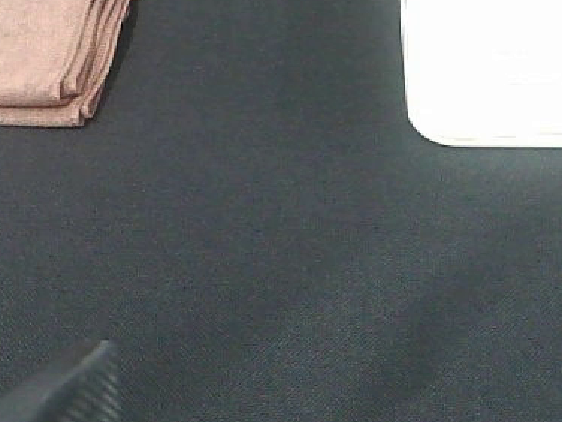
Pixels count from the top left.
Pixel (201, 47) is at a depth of 0.556 meters.
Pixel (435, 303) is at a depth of 0.410 meters.
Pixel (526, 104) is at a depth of 0.439 meters.
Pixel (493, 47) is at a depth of 0.403 meters.
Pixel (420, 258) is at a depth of 0.429 meters.
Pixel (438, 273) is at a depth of 0.422 meters.
